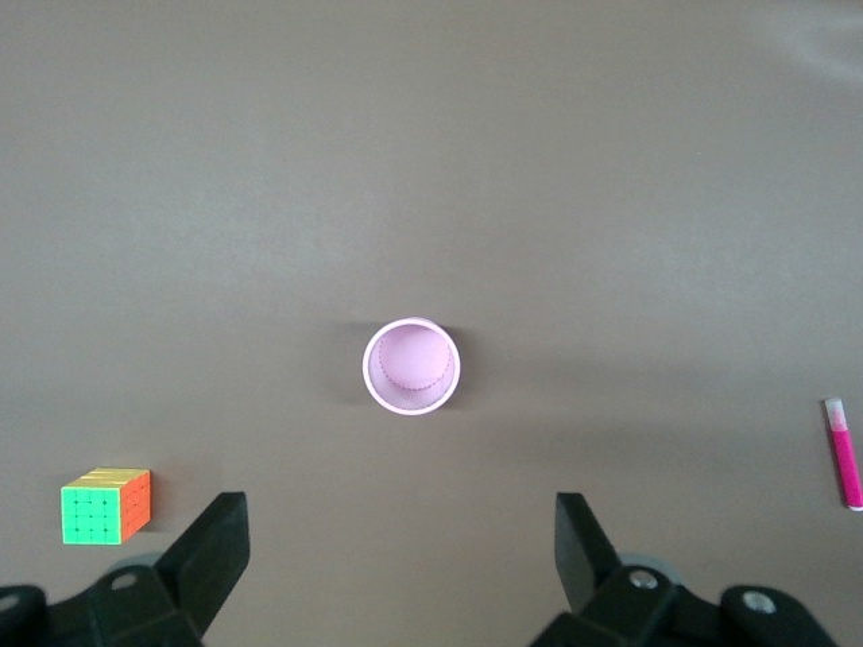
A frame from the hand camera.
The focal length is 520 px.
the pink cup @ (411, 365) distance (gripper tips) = 41.5 centimeters.
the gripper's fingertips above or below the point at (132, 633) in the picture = Above.
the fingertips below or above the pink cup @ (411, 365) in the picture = Below.
